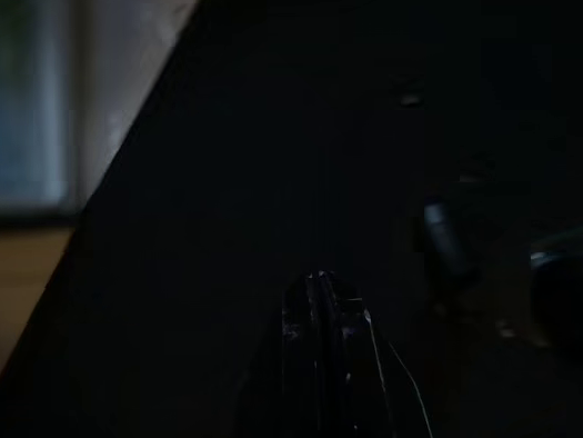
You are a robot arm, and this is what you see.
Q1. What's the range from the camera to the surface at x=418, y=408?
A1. 2.7 inches

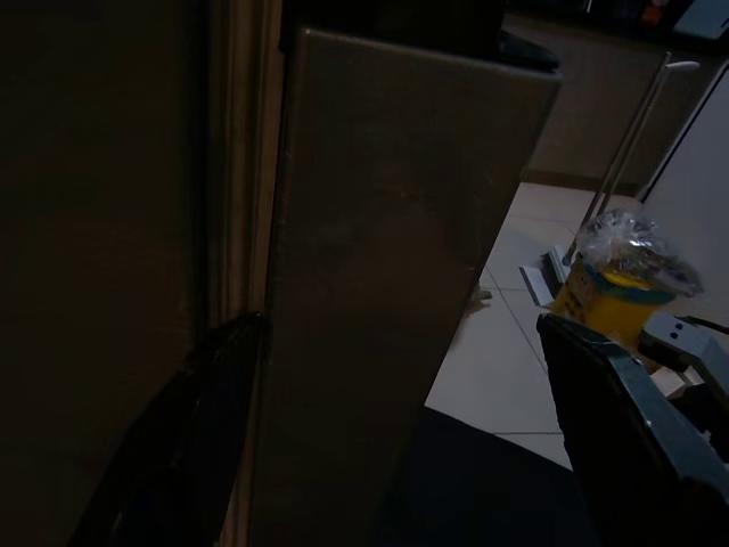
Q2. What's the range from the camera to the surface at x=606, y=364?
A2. 3.1 inches

